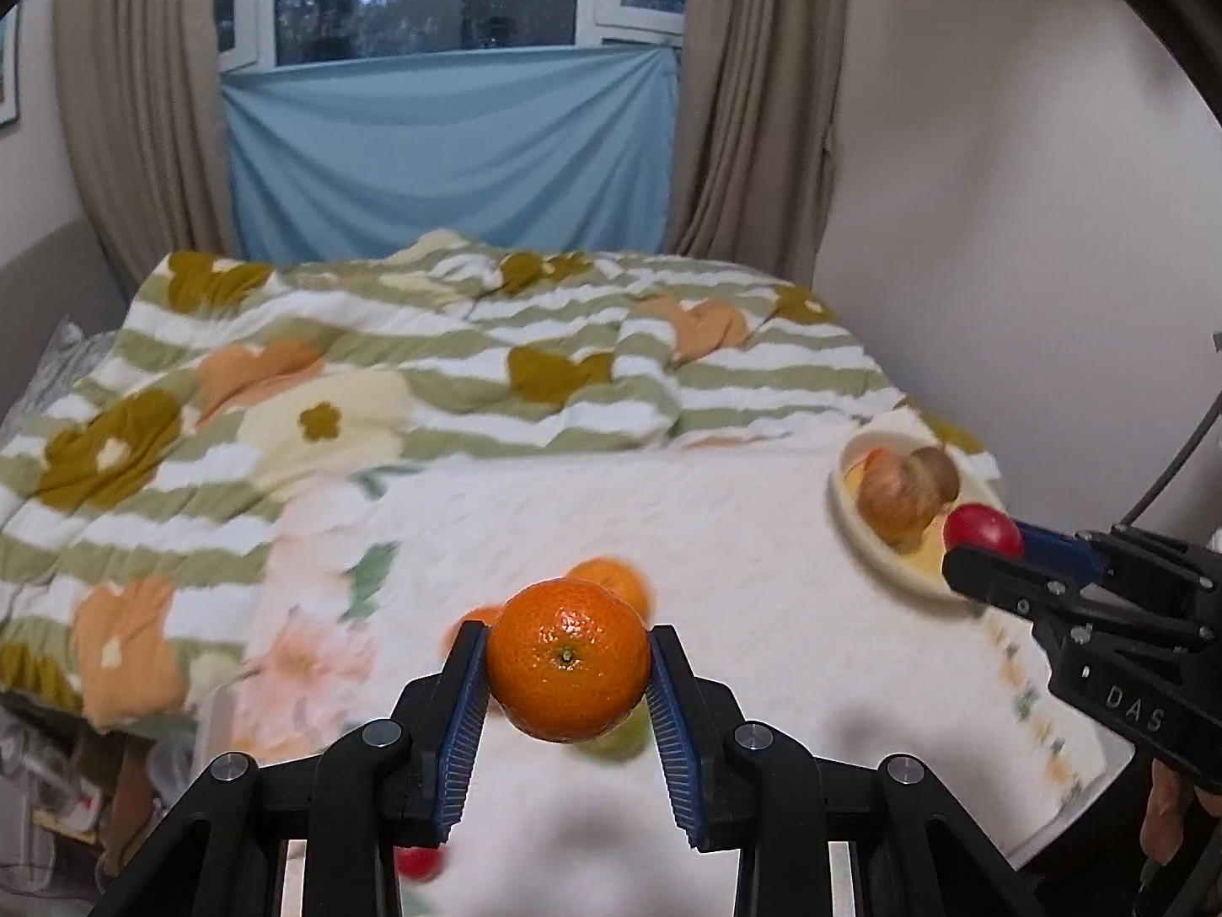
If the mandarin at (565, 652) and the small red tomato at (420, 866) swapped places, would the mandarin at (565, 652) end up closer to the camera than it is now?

No

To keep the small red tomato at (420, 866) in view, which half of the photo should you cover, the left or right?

Right

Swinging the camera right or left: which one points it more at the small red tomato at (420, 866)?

Left

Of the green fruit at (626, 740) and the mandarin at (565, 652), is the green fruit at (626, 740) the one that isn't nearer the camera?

Yes

